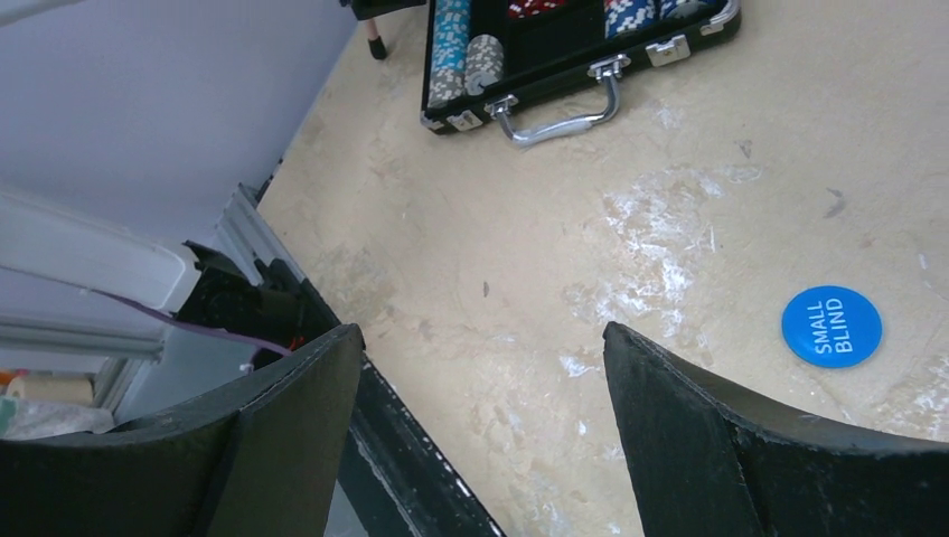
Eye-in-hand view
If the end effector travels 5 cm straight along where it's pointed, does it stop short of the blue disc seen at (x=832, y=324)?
Yes.

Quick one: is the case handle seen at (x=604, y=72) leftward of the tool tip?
No.

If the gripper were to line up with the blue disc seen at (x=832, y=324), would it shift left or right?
right

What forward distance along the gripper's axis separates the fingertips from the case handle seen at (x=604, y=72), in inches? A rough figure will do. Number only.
12

